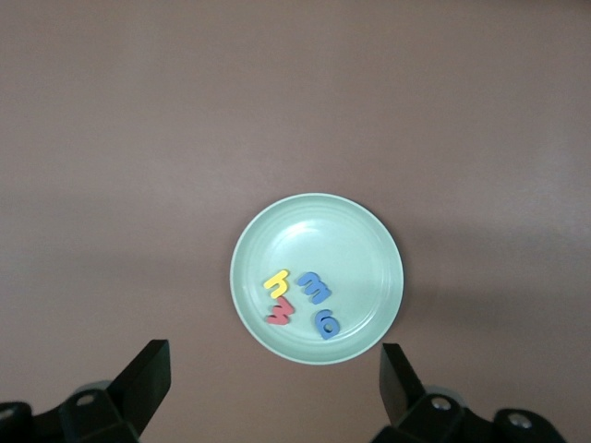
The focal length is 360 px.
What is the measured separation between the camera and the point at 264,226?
429mm

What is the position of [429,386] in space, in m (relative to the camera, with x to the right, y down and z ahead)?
(0.158, 0.193, 0.427)

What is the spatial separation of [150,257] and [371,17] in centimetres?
40.1

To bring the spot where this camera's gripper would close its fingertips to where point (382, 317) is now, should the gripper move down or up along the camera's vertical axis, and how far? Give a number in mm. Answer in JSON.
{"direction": "down", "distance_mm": 43}

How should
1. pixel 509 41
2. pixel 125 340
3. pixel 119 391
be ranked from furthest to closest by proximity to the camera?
pixel 125 340 → pixel 509 41 → pixel 119 391

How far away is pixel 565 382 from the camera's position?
40.9 centimetres

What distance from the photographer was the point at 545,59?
1.307 ft

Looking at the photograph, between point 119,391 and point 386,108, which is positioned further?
point 386,108

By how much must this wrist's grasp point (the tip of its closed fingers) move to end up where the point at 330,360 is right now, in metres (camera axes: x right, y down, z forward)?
(0.047, 0.095, 0.251)

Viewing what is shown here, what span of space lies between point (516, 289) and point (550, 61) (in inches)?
10.24

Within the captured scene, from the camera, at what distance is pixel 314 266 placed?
1.422 ft

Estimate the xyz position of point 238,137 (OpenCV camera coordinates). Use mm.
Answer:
(-74, -109, 442)

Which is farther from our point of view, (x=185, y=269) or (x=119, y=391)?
(x=185, y=269)

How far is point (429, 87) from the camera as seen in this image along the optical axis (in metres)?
0.414

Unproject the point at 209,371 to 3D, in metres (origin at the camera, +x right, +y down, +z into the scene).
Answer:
(-0.115, 0.188, 0.459)

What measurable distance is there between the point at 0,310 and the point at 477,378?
630 mm

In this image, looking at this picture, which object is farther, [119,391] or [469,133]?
[469,133]

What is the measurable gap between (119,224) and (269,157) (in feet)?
0.708

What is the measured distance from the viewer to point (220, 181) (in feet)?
1.467

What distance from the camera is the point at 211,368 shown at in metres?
0.458

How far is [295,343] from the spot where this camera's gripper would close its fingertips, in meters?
0.279

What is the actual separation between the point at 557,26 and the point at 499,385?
41.4cm

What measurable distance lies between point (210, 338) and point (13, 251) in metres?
0.298

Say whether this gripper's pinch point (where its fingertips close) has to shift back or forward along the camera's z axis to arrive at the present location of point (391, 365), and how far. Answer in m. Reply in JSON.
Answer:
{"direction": "back", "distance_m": 0.034}

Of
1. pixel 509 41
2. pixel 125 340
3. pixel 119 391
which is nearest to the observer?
pixel 119 391

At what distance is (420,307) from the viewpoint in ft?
1.393

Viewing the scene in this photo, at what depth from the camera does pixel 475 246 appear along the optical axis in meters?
0.414
